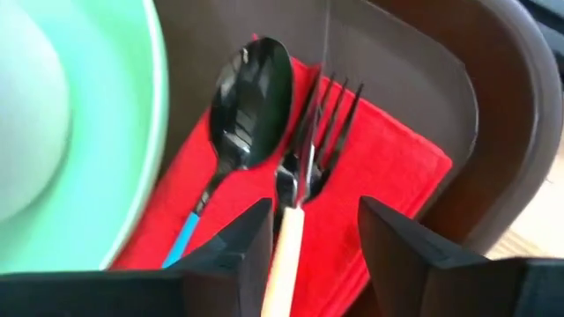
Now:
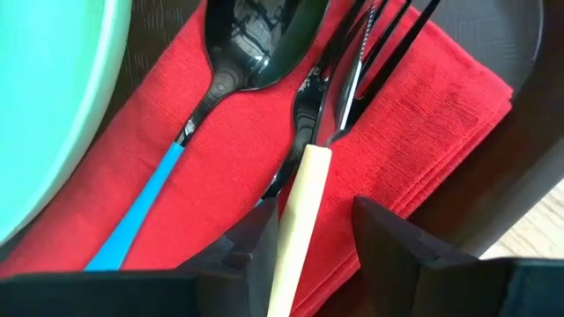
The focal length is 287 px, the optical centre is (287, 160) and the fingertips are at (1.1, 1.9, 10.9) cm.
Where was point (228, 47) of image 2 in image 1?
[224, 143]
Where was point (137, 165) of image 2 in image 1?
[167, 231]
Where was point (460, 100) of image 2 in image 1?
[405, 164]
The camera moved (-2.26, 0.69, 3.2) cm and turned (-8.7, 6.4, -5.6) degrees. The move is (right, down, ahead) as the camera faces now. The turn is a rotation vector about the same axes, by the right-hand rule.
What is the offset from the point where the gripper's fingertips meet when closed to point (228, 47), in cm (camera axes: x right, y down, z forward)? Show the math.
Match in image 1: (224, 143)
Lens distortion: small
Corrected for the turn = (224, 143) rotated by (8.7, -6.4, 5.6) degrees = (192, 89)
Parallax in y = 89 − 47 = 42 px
Pixels from centre = 89 − 160 = -71 px
Depth = (focal length × move down − pixels from centre × move ahead) ÷ parallax = (287 × 0.69 − (-71) × 3.2) ÷ 42 = (198.03 − (-227.2)) ÷ 42 = 425.23 ÷ 42 = 10.1 cm
Right of the camera = (x − centre x) × depth ÷ focal length = (228 − 287) × 10.1 ÷ 287 = -2.1 cm
Down from the camera = (y − centre y) × depth ÷ focal length = (47 − 160) × 10.1 ÷ 287 = -4.0 cm
From the fingertips = (right, down, depth) − fingertips = (-2.1, -4.0, 10.1) − (1.1, 1.9, 10.9) = (-3.2, -5.9, -0.8) cm
Would closing now pinch that exact spot? no
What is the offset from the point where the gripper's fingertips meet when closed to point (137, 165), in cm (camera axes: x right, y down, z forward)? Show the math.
Match in image 1: (167, 231)
Lens distortion: small
Corrected for the turn = (167, 231) rotated by (8.7, -6.4, 5.6) degrees = (126, 175)
Parallax in x = 126 − 137 = -11 px
Pixels from centre = 126 − 287 = -161 px
Depth = (focal length × move right − pixels from centre × move ahead) ÷ parallax = (287 × (-2.26) − (-161) × 3.2) ÷ (-11) = (-648.62 − (-515.2)) ÷ (-11) = -133.42 ÷ (-11) = 12.1 cm
Right of the camera = (x − centre x) × depth ÷ focal length = (137 − 287) × 12.1 ÷ 287 = -6.3 cm
Down from the camera = (y − centre y) × depth ÷ focal length = (165 − 160) × 12.1 ÷ 287 = 0.2 cm
From the fingertips = (right, down, depth) − fingertips = (-6.3, 0.2, 12.1) − (1.1, 1.9, 10.9) = (-7.4, -1.7, 1.2) cm
Would closing now pinch that exact spot? no
